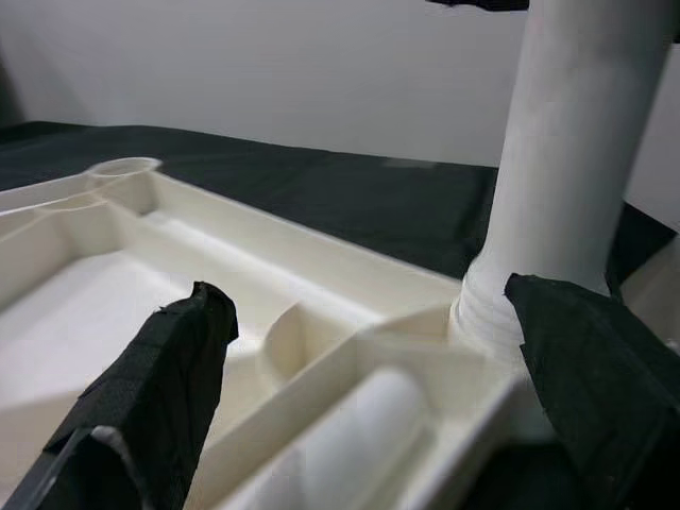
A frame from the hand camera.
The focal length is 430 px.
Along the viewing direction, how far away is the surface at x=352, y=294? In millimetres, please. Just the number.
224
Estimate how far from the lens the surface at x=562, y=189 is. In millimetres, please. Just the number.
126
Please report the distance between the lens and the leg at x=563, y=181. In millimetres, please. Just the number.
125
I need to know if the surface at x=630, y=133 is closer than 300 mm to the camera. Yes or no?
yes
